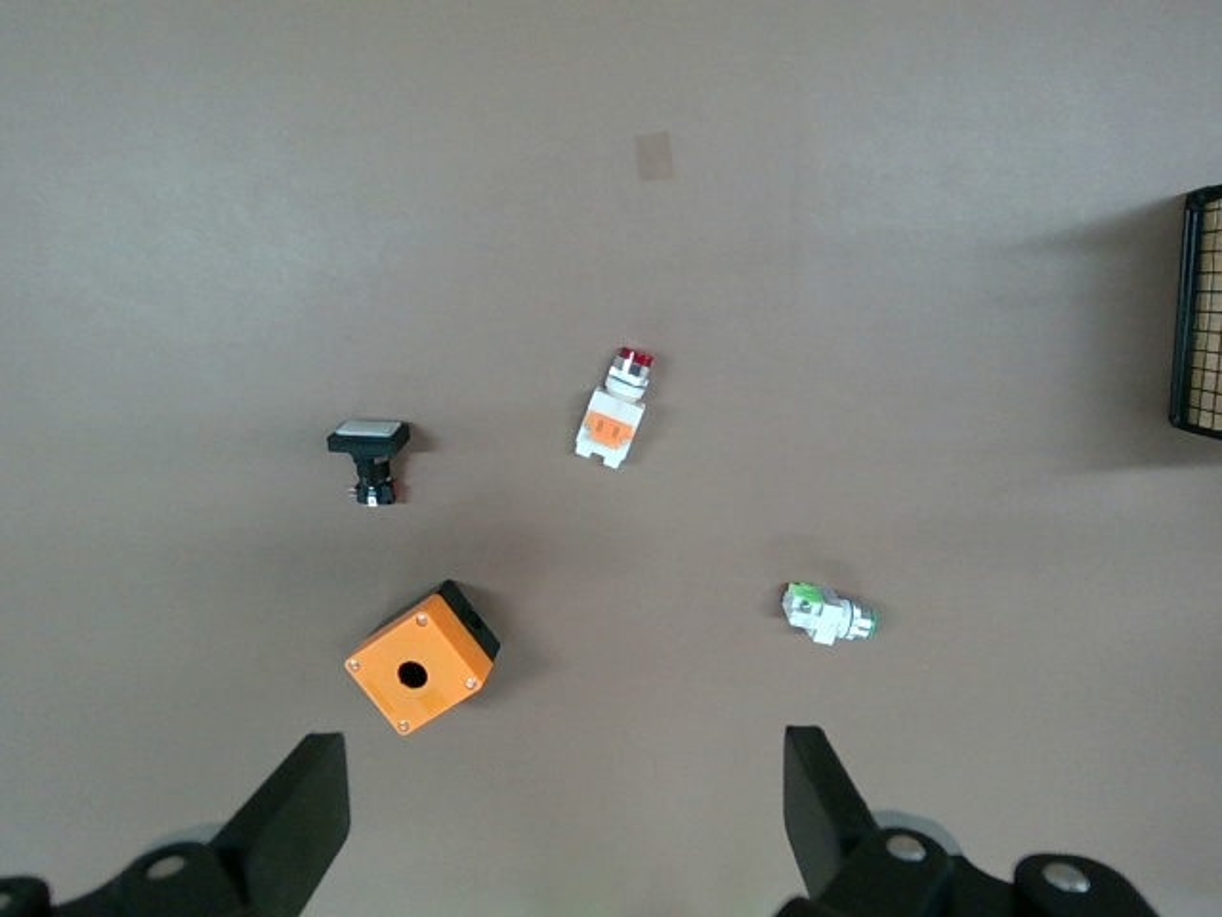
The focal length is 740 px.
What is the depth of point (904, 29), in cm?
46.6
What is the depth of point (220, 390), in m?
0.553
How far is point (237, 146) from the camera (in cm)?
51.0
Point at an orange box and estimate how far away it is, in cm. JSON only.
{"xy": [426, 660], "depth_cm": 52.5}
